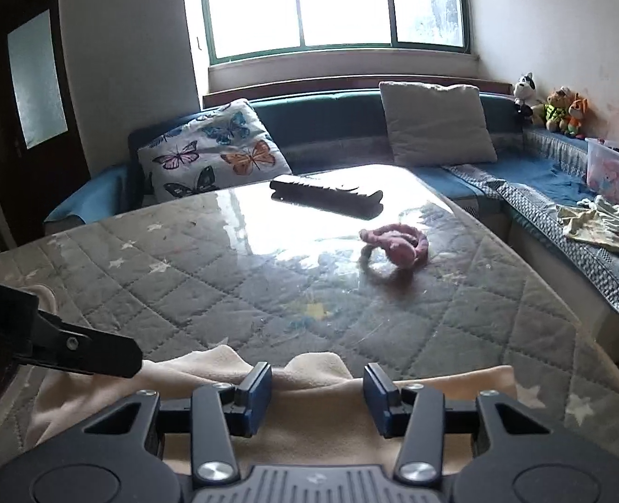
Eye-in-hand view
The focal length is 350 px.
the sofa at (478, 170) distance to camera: 1.52 metres
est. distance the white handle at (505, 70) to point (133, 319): not found
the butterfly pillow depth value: 1.46 metres
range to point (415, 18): 2.23 metres
